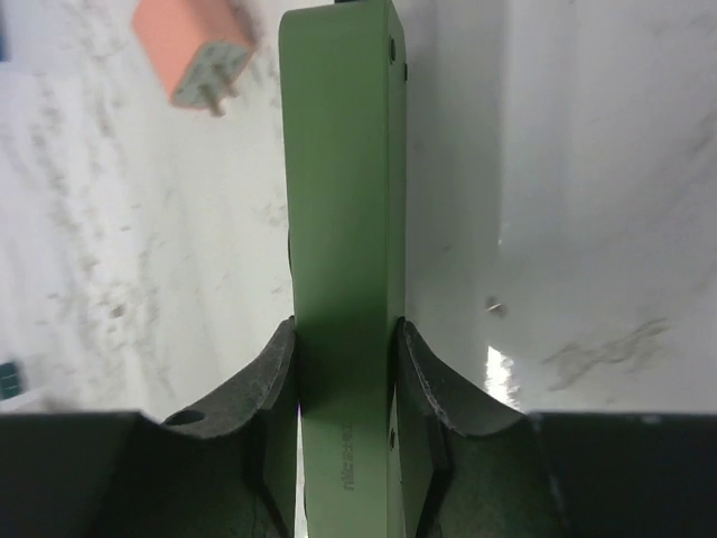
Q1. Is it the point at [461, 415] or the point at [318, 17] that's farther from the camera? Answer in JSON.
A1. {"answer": "point at [318, 17]"}

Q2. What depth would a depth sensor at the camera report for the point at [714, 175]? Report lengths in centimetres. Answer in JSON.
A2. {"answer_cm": 10.7}

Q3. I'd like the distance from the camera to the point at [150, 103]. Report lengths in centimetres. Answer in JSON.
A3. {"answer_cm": 24.5}

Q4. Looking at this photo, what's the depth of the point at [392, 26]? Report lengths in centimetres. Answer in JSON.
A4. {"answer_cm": 10.9}

